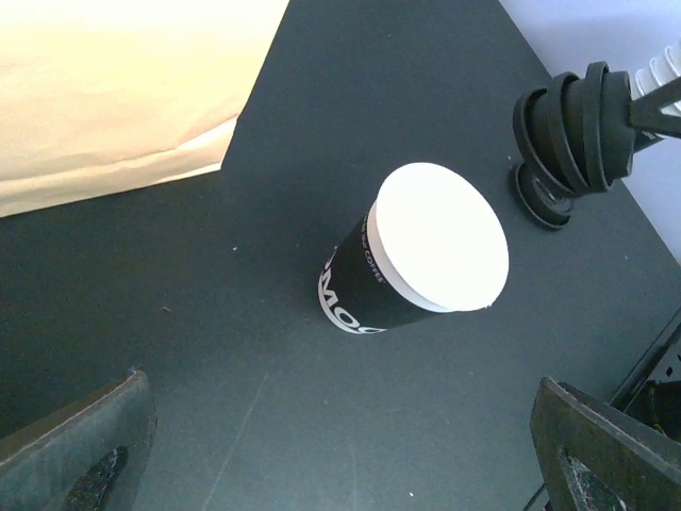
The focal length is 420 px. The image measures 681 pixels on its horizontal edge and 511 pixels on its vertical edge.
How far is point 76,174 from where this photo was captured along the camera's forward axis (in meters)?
0.21

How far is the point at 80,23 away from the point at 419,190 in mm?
164

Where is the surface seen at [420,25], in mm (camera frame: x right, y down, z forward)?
(97, -287, 509)

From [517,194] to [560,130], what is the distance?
0.609 feet

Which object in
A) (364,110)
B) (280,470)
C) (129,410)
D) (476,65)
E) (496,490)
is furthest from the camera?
(476,65)

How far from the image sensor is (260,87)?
352 millimetres

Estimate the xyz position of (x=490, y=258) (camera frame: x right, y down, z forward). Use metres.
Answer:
(0.083, 0.000, 0.234)

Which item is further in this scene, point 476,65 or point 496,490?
point 476,65

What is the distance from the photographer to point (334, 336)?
0.29 meters

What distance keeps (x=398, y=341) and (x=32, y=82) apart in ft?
0.86

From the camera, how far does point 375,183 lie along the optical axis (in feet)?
1.21

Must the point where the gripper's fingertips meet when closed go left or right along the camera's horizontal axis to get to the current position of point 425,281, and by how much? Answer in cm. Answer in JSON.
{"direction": "right", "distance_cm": 4.1}

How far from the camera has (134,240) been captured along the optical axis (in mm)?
258

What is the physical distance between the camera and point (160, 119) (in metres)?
0.20

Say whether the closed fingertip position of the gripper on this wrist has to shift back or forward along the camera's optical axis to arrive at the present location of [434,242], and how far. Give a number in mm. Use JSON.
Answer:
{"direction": "forward", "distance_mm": 125}

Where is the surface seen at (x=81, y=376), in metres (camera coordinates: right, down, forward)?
(-0.138, 0.062, 0.219)

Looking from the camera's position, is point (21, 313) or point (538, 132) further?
point (538, 132)

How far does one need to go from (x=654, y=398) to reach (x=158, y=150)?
18.92 inches

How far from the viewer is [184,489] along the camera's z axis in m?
0.22

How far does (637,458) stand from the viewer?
0.204 feet

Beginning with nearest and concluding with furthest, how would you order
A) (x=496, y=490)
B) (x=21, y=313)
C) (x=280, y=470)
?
1. (x=21, y=313)
2. (x=280, y=470)
3. (x=496, y=490)

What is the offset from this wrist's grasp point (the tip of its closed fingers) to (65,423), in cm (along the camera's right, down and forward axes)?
(-4.6, -0.6, -2.7)

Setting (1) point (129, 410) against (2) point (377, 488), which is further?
(2) point (377, 488)

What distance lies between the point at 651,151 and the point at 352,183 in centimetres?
51.9

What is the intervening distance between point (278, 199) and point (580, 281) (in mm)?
346

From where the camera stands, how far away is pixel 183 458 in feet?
0.74

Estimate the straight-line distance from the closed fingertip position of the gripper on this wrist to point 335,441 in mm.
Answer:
191
